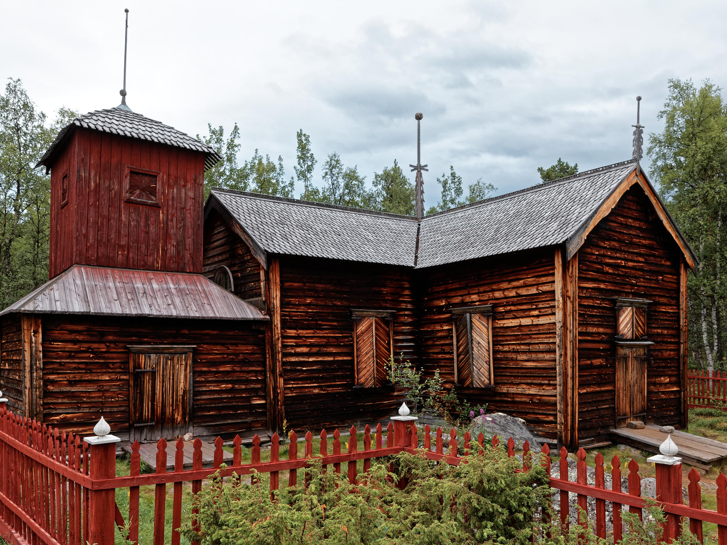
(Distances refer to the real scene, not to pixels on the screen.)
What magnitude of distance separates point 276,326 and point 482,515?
9.18 m

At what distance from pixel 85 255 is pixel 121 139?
2984 mm

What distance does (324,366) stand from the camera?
14.1 meters

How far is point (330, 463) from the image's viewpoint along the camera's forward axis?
5379 mm

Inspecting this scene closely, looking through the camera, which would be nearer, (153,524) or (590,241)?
(153,524)

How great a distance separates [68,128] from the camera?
520 inches

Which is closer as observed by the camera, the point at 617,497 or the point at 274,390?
the point at 617,497

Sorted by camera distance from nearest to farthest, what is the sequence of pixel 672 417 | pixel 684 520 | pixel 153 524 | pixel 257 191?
pixel 684 520, pixel 153 524, pixel 672 417, pixel 257 191

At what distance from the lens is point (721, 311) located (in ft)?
100

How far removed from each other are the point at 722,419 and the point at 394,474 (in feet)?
49.3

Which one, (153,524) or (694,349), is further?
(694,349)

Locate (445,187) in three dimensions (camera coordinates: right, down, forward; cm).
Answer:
(713, -737, 4877)

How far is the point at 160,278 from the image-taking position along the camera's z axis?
13460 millimetres

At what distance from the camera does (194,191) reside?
1474 cm

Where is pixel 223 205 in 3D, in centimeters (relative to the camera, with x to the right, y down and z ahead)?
(-370, -178, 1483)

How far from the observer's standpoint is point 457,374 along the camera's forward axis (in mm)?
14403

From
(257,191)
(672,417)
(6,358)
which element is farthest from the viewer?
(257,191)

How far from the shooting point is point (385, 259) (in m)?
15.1

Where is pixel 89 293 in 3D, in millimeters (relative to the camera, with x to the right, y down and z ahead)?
(-5728, 449, 11685)

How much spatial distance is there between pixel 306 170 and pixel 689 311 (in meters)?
24.3

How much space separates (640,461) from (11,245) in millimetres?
30539

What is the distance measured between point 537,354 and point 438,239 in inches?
210

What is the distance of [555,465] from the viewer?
30.6ft
